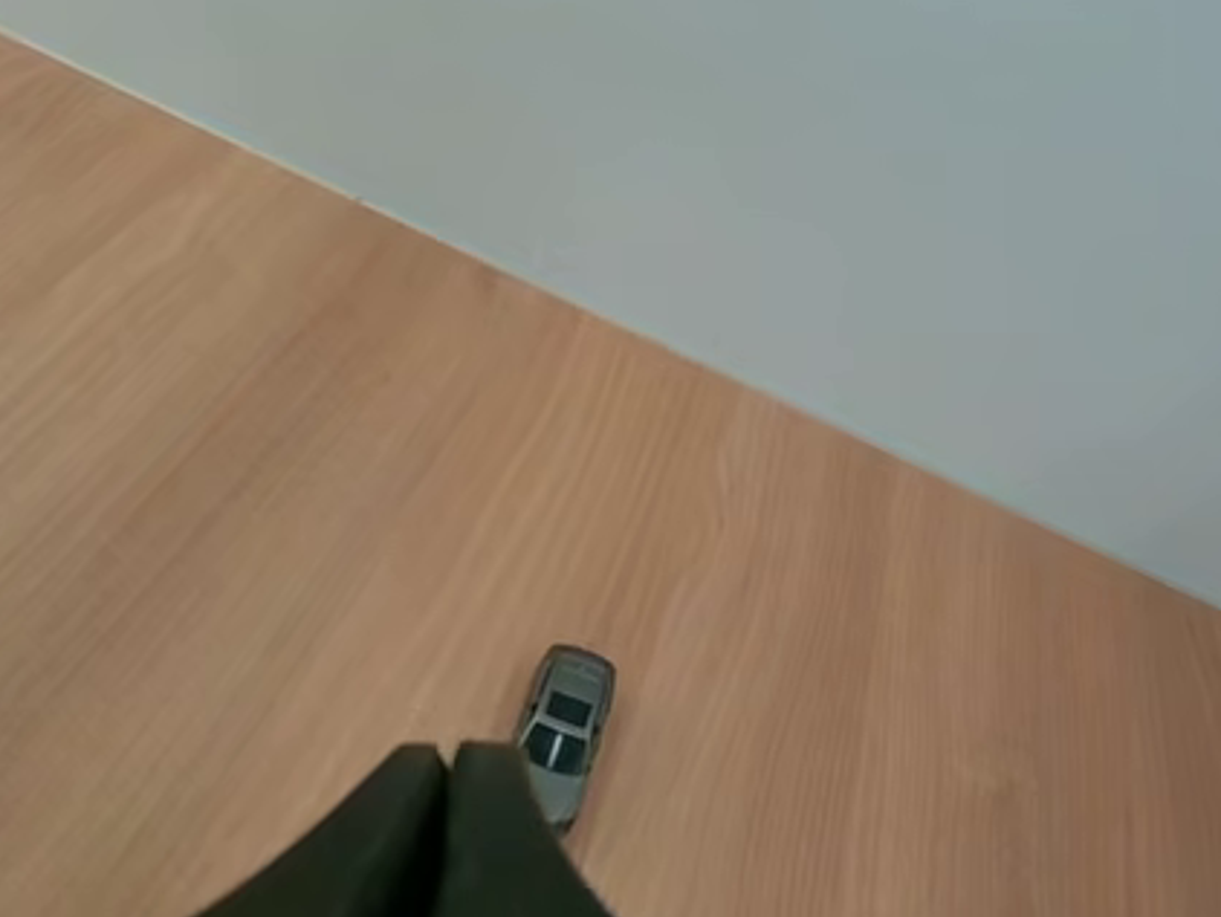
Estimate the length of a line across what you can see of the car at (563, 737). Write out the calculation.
Actual size ≈ 2.5 cm
Edge pixels: (519, 723), (596, 748)
Apparent size = sqrt((596 - 519)^2 + (748 - 723)^2) = 81 px
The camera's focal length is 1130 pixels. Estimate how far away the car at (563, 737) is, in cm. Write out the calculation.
Depth = focal length * actual size / apparent size = 1130 * 2.5 / 81 = 34.9 cm
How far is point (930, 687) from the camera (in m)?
0.44
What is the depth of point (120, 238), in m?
0.46
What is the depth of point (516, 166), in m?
0.50
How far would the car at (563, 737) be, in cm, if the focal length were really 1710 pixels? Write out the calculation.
Depth = focal length * actual size / apparent size = 1710 * 2.5 / 81 = 52.8 cm
